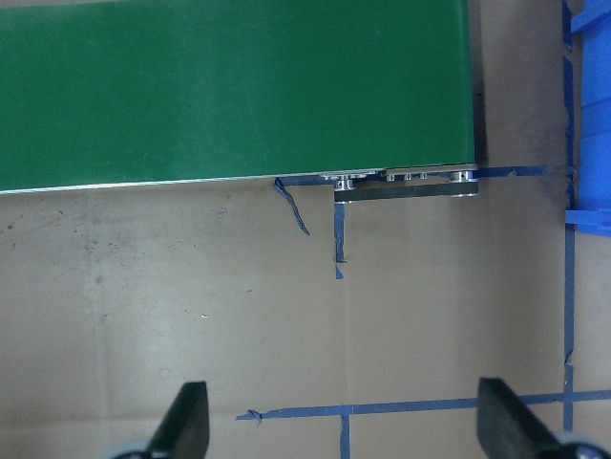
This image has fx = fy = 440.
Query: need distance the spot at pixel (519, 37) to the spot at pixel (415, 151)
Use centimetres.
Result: It comes to 18.7 centimetres.
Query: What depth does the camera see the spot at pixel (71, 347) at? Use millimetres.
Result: Roughly 454 millimetres from the viewpoint.
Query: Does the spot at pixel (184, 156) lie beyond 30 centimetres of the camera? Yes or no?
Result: Yes.
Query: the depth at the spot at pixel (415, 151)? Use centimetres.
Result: The camera is 37.7 centimetres from the spot at pixel (415, 151).
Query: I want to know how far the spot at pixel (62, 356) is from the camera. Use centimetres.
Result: It's about 45.5 centimetres away.
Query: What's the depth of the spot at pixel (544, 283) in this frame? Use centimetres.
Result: Looks like 46.1 centimetres.
